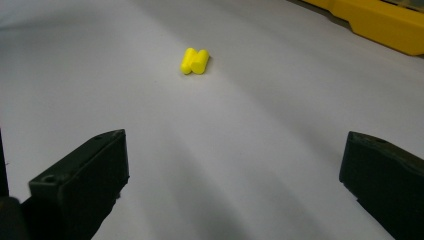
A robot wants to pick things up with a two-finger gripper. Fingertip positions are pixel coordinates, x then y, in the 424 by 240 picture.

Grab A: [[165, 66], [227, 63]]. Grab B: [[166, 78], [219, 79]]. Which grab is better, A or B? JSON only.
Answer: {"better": "A", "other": "slips"}

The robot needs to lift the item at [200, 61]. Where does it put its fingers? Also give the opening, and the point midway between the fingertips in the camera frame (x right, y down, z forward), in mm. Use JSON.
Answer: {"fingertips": [[172, 65], [219, 65]], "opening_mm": 44, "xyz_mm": [-15, -50, 198]}

